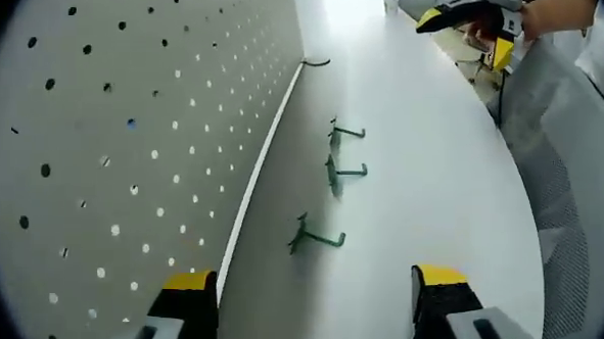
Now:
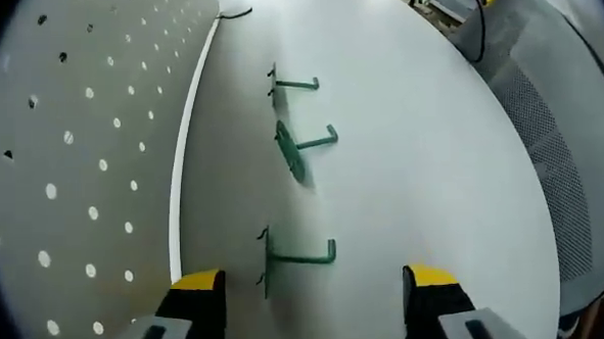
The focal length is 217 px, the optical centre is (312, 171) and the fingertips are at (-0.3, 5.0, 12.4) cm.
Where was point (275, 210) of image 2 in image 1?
[313, 206]
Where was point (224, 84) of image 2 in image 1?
[299, 122]
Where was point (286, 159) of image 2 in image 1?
[329, 178]
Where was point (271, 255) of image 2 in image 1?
[302, 230]
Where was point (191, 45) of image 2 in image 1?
[274, 82]
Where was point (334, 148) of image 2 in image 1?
[364, 179]
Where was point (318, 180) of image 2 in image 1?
[346, 195]
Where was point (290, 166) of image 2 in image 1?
[330, 183]
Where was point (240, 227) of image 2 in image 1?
[288, 209]
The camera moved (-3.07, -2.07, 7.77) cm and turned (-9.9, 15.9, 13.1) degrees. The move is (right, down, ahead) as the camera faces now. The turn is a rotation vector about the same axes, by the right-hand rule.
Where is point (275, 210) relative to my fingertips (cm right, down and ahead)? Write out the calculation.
Match in image 1: (313, 206)
Lens distortion: small
With the camera's turn undone = (313, 206) rotated by (9.9, -15.9, -13.1) degrees = (256, 175)
Disparity in y = 175 - 210 = -35 px
Pixels from centre = 175 - 171 = 4 px
Depth = (focal length * move down - pixels from centre * move ahead) / disparity = (217 * (-2.07) - 4 * 7.77) / (-35) = (-449.19 - 31.08) / (-35) = -480.27 / (-35) = 13.7 cm
Right of the camera ~ -2.4 cm
Down from the camera ~ 2.6 cm
From the fingertips = (right, down, depth) - fingertips = (-2.4, 2.6, 13.7) - (-0.3, 5.0, 12.4) = (-2.1, -2.4, 1.3) cm
Would the fingertips close on that exact spot? no
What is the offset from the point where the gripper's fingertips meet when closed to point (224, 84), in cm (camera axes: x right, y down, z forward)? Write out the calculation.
Match in image 1: (299, 122)
Lens distortion: too large to triangulate
Depth by eye ~ 19.1 cm
Right of the camera ~ -8.8 cm
Down from the camera ~ -8.7 cm
From the fingertips = (right, down, depth) - fingertips = (-8.8, -8.7, 19.1) - (-0.3, 5.0, 12.4) = (-8.5, -13.7, 6.7) cm
Would the fingertips close on that exact spot? no
